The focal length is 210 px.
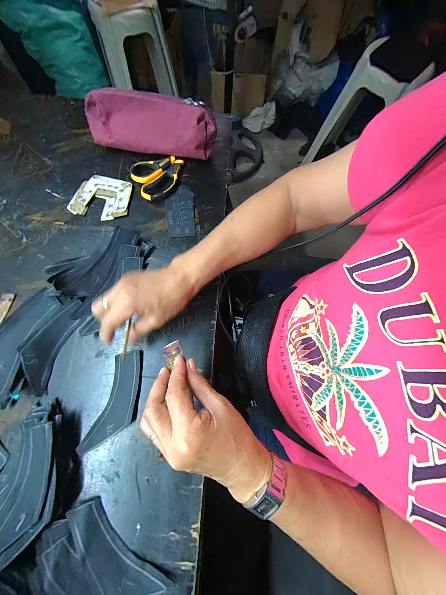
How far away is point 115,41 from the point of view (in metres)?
0.997

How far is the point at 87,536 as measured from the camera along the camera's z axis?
0.766 feet

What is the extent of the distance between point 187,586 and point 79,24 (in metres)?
2.216

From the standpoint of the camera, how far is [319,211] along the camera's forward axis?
266 millimetres

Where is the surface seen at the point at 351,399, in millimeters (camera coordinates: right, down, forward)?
(116, 93, 180)

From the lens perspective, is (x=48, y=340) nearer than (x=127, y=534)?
No

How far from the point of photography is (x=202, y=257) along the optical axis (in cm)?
27.3

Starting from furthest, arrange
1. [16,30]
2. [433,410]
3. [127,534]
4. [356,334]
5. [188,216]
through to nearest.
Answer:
1. [16,30]
2. [188,216]
3. [127,534]
4. [356,334]
5. [433,410]

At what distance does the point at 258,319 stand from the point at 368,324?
0.199 m

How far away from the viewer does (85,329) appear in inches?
11.75

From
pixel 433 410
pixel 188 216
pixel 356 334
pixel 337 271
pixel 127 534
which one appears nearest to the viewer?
pixel 433 410

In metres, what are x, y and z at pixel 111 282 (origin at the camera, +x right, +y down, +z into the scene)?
(-0.174, -0.022, 0.326)

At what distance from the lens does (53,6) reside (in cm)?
104.9

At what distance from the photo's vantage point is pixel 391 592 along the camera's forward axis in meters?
0.179

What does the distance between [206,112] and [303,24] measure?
4.377ft

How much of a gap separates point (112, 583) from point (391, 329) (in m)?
0.397

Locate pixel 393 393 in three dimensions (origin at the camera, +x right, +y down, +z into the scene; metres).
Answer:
(0.136, 0.077, 0.158)

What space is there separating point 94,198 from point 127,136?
0.428 ft

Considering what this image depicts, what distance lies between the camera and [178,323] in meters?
0.323

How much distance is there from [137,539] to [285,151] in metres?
1.757

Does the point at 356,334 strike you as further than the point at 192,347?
No

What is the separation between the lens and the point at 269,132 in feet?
4.676

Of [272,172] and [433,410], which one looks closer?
[433,410]
